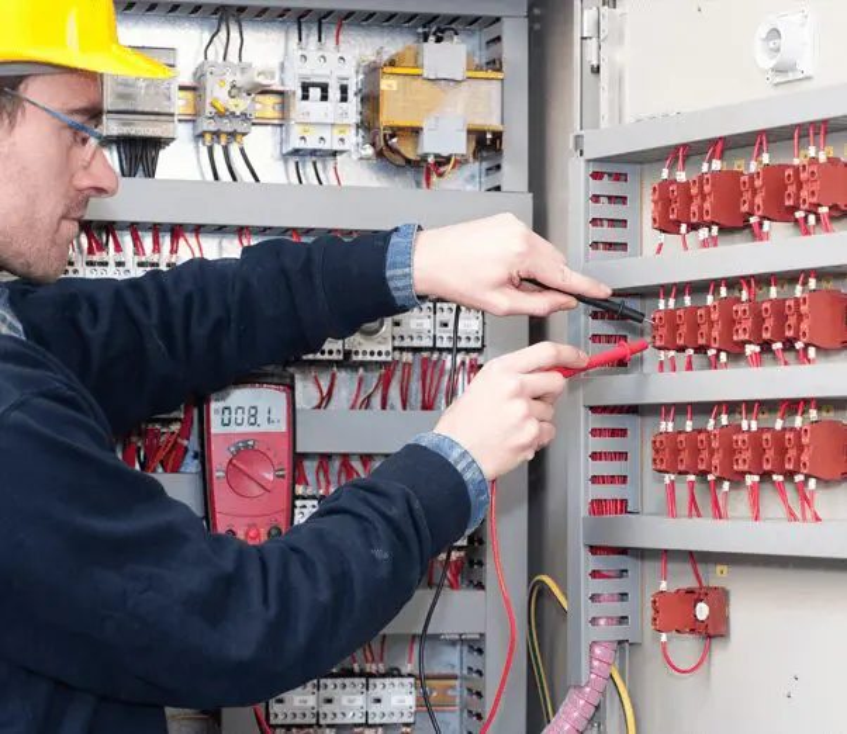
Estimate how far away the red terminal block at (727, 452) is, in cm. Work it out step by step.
Edges: (724, 426), (727, 480)
True size ≈ 7.4 cm
Size in pixels = √((727 − 724)² + (480 − 426)²) = 54 px
Focal length ≈ 1410 px
Distance = focal length × true size / size in pixels = 1410 × 7.4 / 54 = 193.2 cm
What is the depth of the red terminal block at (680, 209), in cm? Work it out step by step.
Edges: (680, 181), (679, 232)
True size ≈ 7.1 cm
Size in pixels = √((680 − 679)² + (232 − 181)²) = 51 px
Distance = focal length × true size / size in pixels = 1410 × 7.1 / 51 = 196.3 cm
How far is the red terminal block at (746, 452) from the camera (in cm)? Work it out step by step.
Edges: (748, 430), (748, 474)
True size ≈ 6.0 cm
Size in pixels = 474 − 430 = 44 px
Distance = focal length × true size / size in pixels = 1410 × 6.0 / 44 = 192.3 cm
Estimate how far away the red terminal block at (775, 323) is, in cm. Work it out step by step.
Edges: (771, 298), (772, 343)
True size ≈ 5.9 cm
Size in pixels = √((772 − 771)² + (343 − 298)²) = 45 px
Distance = focal length × true size / size in pixels = 1410 × 5.9 / 45 = 184.9 cm
